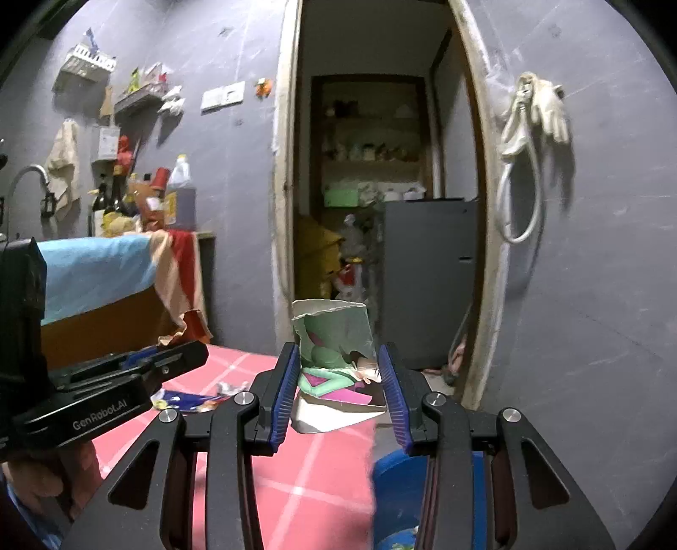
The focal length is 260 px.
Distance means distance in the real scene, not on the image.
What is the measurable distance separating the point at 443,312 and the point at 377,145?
1444 millimetres

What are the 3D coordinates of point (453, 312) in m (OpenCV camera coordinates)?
(0.566, 0.146, 1.160)

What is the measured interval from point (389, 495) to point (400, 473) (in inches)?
2.37

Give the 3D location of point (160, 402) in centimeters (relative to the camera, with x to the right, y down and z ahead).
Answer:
(-26.1, 18.0, 29.1)

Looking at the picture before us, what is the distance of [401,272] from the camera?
113.4 centimetres

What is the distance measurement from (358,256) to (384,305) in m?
0.707

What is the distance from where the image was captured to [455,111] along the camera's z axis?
126.8 centimetres

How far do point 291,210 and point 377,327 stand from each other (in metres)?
0.773

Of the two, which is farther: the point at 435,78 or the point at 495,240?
the point at 435,78

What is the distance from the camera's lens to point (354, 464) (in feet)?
0.741

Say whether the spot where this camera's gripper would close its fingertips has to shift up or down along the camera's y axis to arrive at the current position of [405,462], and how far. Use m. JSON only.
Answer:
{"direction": "down", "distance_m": 0.248}

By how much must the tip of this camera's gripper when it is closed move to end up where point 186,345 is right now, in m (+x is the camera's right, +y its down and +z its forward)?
(-0.099, 0.005, 0.017)

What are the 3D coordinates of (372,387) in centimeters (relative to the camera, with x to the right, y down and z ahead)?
(1.6, 4.7, 10.8)

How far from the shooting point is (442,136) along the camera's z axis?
5.235ft

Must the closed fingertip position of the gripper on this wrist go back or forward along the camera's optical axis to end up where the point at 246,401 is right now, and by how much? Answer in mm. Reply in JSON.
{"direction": "back", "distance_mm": 57}

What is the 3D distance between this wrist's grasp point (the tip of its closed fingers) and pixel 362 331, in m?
0.022

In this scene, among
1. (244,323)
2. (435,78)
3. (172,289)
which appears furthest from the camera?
(435,78)

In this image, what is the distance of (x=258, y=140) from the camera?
72.8cm

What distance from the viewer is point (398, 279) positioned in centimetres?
114.0

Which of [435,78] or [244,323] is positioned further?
[435,78]

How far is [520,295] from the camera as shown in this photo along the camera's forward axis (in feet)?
2.411

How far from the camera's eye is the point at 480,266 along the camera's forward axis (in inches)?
32.90

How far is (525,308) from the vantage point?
720 millimetres

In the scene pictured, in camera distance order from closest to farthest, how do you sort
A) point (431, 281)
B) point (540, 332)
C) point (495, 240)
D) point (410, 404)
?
1. point (410, 404)
2. point (540, 332)
3. point (495, 240)
4. point (431, 281)

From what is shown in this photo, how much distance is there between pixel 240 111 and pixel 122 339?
0.773 metres

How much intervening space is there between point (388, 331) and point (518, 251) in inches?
27.21

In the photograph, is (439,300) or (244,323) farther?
(439,300)
